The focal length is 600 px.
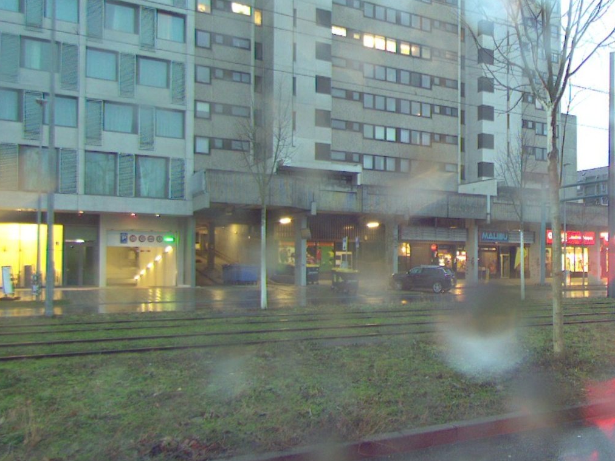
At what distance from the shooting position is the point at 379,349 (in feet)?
27.0

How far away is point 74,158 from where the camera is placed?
3508cm

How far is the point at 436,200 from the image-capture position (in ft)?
141

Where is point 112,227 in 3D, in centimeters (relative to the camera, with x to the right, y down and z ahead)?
(-1166, -14, 3819)

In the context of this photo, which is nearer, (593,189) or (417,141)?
(593,189)

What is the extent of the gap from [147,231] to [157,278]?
7.14 meters

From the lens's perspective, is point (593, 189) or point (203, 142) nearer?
point (593, 189)

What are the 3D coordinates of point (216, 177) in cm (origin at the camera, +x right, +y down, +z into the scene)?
(-511, -288, 3520)

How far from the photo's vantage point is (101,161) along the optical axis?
35.9 metres

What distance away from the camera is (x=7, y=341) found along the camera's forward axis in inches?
377

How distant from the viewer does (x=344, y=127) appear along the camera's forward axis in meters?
54.9

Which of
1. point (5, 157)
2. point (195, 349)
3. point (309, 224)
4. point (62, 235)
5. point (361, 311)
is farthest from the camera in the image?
point (309, 224)

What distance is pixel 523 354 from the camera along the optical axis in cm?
782

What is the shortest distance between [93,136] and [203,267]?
14.3 m

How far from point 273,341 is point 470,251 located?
39804 mm

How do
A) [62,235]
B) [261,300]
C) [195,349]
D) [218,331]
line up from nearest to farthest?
[195,349] → [218,331] → [261,300] → [62,235]

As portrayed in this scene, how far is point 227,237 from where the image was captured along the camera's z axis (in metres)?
56.3

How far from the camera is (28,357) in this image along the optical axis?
799 cm

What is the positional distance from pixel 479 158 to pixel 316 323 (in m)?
50.4

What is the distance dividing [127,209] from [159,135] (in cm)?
499

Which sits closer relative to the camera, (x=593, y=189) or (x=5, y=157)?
(x=5, y=157)

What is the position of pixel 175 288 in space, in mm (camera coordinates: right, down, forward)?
(-8213, 3545, 39140)

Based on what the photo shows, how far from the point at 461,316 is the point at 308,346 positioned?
5763 millimetres
